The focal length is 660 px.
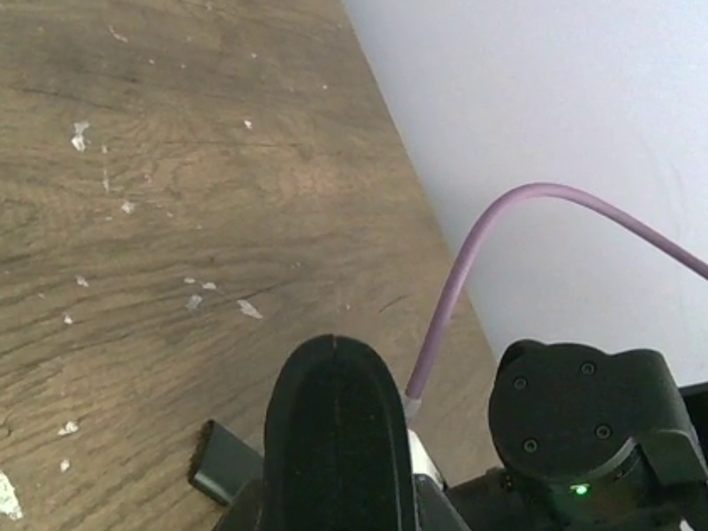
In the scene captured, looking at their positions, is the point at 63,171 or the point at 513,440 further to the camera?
the point at 63,171

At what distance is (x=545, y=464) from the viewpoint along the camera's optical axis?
24.9cm

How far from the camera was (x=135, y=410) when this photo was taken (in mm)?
326

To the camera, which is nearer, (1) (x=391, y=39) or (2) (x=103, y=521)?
(2) (x=103, y=521)

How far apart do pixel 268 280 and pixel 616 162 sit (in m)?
0.480

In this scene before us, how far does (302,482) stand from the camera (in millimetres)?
63

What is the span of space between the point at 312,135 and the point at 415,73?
0.931ft

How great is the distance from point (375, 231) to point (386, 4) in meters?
0.359

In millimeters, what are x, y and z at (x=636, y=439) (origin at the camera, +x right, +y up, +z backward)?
(103, -64, -243)

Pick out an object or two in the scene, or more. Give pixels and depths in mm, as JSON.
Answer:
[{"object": "remote control", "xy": [336, 455], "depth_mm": 63}]

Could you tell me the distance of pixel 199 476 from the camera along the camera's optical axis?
0.338 m

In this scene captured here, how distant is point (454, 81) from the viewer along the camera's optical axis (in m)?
0.819

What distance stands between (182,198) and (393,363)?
247 mm

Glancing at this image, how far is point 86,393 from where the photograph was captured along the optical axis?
1.002 feet

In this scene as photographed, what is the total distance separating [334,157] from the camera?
63.0 centimetres

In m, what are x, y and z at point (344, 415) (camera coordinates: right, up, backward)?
(-0.001, -0.014, -0.064)

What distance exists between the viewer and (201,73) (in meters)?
0.491

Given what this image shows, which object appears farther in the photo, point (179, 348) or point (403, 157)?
point (403, 157)
